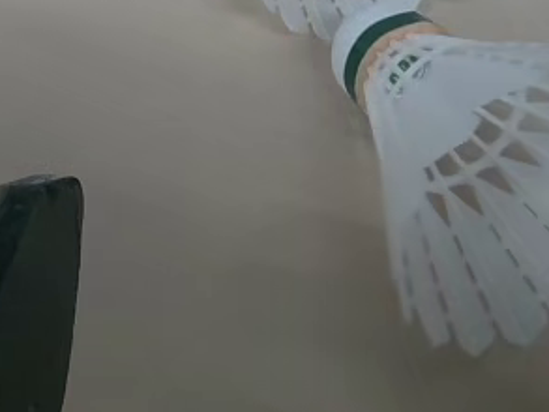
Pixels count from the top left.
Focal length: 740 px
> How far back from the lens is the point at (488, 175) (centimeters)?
13.9 cm
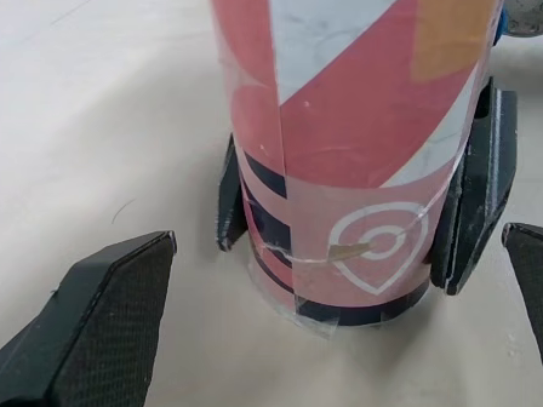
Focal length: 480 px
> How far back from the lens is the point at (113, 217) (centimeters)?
17.6 cm
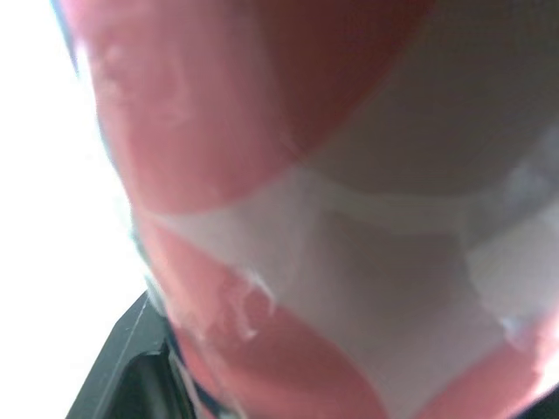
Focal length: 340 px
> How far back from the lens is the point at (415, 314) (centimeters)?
5.7 cm
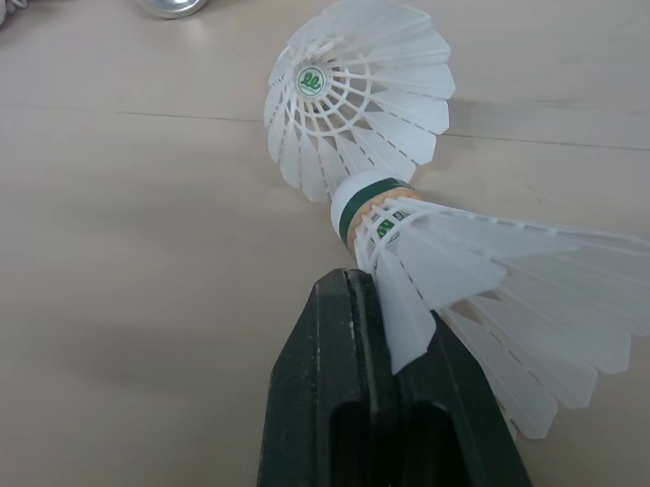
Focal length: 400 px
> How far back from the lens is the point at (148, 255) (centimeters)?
12.0 cm
